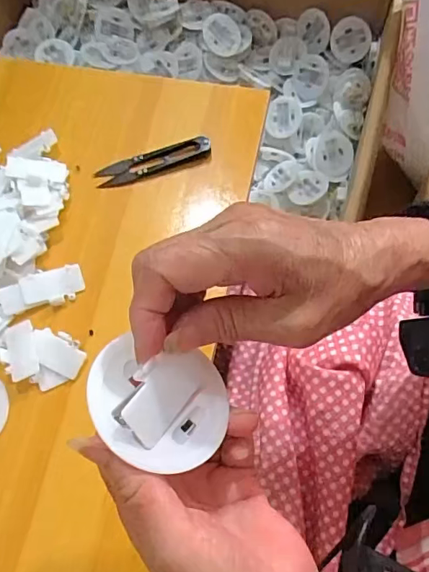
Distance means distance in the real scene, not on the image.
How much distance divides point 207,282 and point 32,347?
22.5 cm

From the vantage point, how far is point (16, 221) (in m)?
0.405

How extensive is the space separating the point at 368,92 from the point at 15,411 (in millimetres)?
786

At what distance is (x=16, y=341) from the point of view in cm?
37.7

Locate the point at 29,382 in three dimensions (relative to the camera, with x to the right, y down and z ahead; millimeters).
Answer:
(-141, 76, 368)

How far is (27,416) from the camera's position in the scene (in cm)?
35.9

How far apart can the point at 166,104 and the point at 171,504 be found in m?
0.371

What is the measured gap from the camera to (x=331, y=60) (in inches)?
35.06

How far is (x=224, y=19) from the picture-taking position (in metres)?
0.884

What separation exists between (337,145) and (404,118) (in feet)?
0.355

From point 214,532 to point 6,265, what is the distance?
0.289 metres

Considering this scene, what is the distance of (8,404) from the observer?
36.2 centimetres

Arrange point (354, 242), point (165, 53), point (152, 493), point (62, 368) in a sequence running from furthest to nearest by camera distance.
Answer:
point (165, 53) > point (62, 368) > point (354, 242) > point (152, 493)

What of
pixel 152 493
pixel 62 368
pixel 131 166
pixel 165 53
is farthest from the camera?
pixel 165 53

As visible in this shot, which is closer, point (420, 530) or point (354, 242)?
point (354, 242)

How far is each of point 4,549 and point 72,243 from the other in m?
0.237

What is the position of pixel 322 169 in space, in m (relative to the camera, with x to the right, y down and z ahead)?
(0.183, -0.188, 0.854)

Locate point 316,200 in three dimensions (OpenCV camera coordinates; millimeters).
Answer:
(169, -135, 832)

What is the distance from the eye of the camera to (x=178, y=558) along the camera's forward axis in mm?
180

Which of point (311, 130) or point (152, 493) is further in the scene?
point (311, 130)

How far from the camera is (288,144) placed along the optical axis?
904 millimetres

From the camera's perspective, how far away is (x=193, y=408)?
224 millimetres

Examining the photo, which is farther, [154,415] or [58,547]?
[58,547]
